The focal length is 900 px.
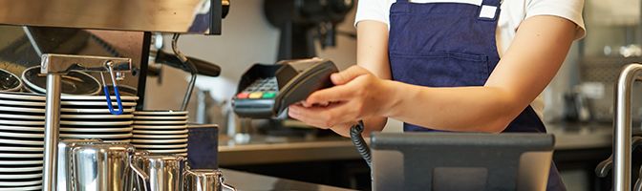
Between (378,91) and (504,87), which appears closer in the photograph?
(378,91)

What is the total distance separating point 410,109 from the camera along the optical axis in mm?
1196

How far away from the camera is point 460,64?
5.39 feet

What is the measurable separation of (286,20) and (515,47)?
2423mm

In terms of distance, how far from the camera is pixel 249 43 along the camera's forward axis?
12.6 ft

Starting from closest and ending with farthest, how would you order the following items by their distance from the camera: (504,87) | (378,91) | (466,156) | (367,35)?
(466,156), (378,91), (504,87), (367,35)

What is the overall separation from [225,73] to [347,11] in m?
0.57

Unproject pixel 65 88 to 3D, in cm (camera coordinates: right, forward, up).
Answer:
(-42, 147, 1)

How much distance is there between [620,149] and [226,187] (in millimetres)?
547

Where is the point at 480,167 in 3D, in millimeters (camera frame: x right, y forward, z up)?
(163, 921, -74)

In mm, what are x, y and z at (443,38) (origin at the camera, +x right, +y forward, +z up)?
(228, 1667, 106)

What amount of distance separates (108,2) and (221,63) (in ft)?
7.64

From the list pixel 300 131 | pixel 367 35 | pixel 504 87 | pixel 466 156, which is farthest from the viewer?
pixel 300 131

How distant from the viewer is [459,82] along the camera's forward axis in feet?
5.43

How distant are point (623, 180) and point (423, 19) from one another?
562 millimetres

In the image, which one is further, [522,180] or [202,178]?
[202,178]

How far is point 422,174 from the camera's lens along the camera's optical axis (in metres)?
0.92

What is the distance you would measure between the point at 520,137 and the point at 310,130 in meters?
2.71

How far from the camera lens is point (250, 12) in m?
3.83

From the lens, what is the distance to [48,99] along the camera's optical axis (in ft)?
3.92

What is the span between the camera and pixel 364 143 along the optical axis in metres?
1.43

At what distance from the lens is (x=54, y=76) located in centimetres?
118

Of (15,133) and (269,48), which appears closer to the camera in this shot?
(15,133)
